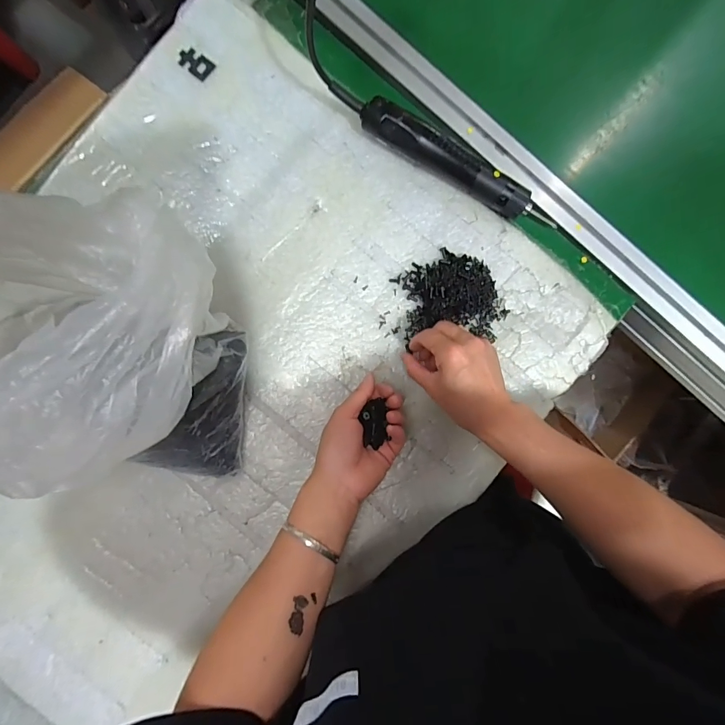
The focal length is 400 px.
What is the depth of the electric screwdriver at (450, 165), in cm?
42.5
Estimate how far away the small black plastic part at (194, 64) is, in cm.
44.3
